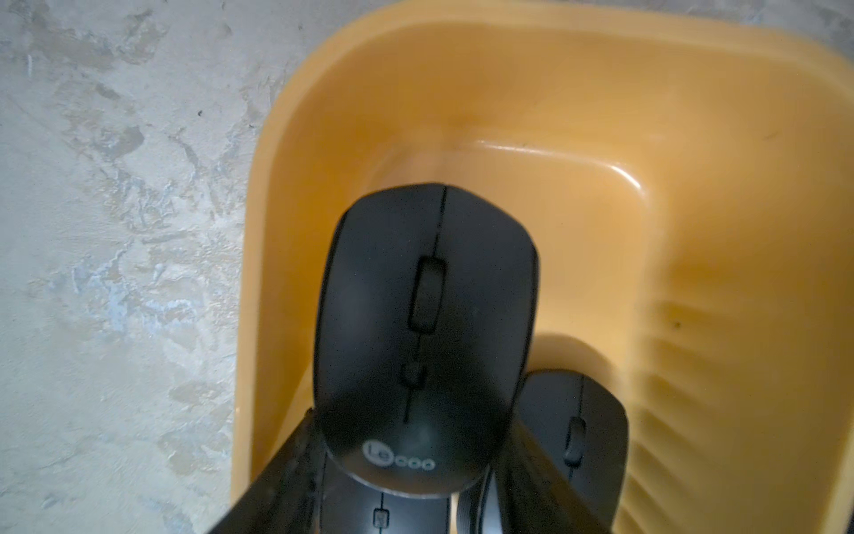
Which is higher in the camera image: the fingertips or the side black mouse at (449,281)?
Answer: the side black mouse at (449,281)
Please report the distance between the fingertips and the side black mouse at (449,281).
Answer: around 2.0 in
